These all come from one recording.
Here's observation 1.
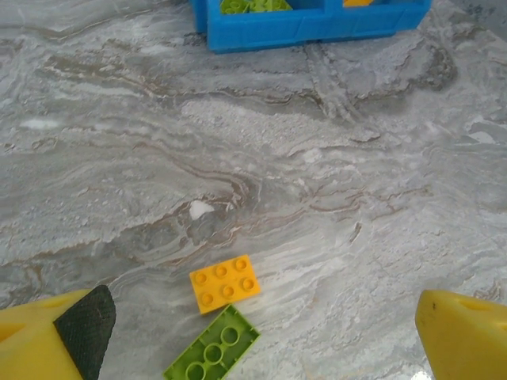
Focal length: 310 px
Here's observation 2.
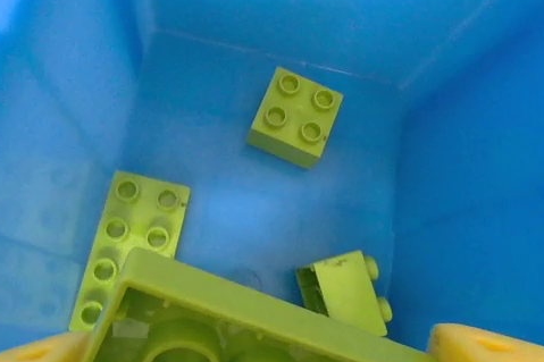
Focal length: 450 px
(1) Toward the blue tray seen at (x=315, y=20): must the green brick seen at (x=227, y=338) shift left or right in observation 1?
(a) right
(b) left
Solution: a
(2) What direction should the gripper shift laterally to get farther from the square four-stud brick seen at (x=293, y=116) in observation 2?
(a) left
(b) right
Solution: a
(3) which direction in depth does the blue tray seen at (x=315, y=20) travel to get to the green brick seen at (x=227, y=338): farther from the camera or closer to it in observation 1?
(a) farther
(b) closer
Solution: b
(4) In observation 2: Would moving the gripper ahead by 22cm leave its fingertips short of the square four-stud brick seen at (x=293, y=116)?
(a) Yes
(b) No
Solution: b
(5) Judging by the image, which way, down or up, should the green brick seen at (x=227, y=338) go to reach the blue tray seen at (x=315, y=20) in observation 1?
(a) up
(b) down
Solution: a
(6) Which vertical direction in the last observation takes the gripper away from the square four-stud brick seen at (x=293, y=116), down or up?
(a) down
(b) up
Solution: a
